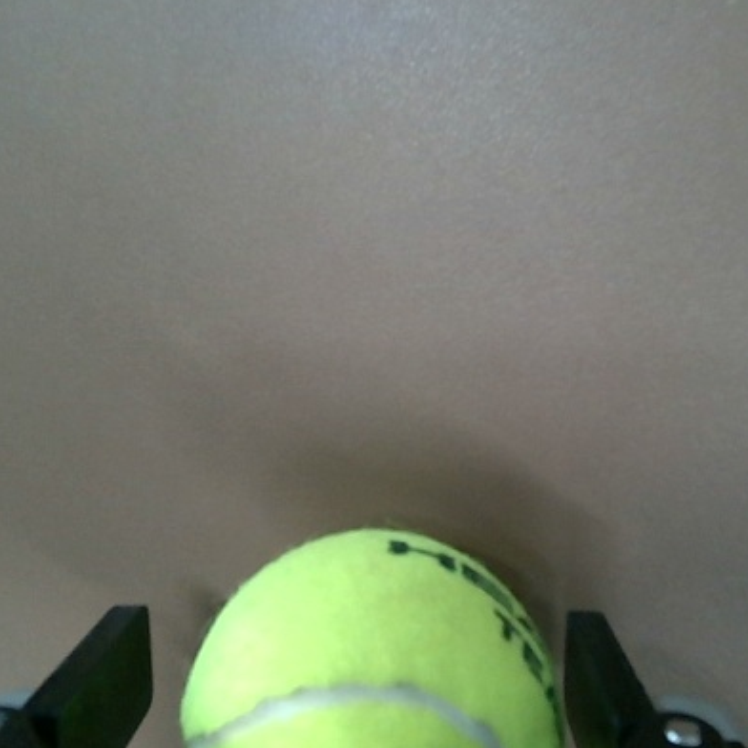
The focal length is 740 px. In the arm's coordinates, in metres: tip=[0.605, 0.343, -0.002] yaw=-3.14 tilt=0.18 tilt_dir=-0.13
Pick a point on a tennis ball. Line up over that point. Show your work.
Tennis ball: at (373, 678)
Where the gripper would land: (364, 630)
Offset right in the picture ≈ 0.013 m
Offset up in the picture ≈ 0.017 m (measured parallel to the ground, though from here the point appears below the landing spot)
Picture right, in the arm's axes = (cos(yaw), sin(yaw)) = (cos(-3.14), sin(-3.14)) = (-1.000, -0.002)
Picture up, in the arm's axes = (-sin(yaw), cos(yaw)) = (0.002, -1.000)
Move = offset right × picture right + offset up × picture up = 0.013 × (-1.000, -0.002) + 0.017 × (0.002, -1.000) = (-0.013, -0.017) m
Target = tip + move = (0.605, 0.343) + (-0.013, -0.017) = (0.592, 0.326) m
Length of the move = √((-0.013)² + (-0.017)²) = 0.021 m
Lined up before moving (within 0.02 m)? 0.021 ≥ 0.02, so no
